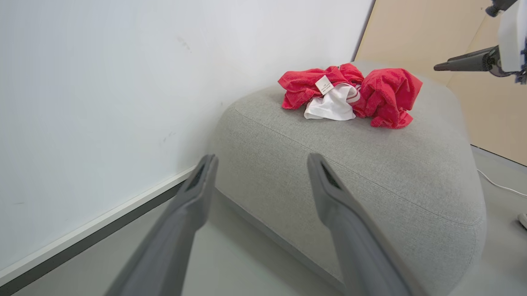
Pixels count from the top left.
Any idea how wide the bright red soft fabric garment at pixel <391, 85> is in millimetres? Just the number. 112
